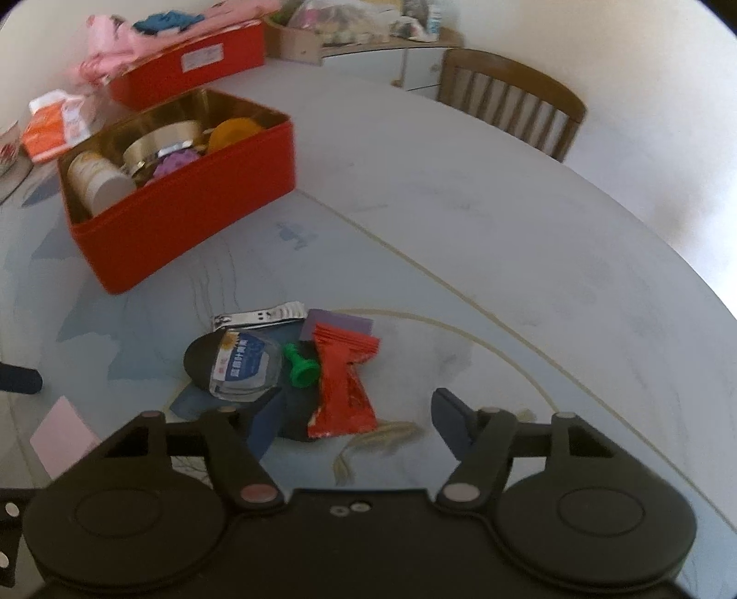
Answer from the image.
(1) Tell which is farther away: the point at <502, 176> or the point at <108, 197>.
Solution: point at <502, 176>
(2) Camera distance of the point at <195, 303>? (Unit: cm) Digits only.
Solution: 20.3
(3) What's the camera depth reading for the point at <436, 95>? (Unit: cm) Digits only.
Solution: 91.0
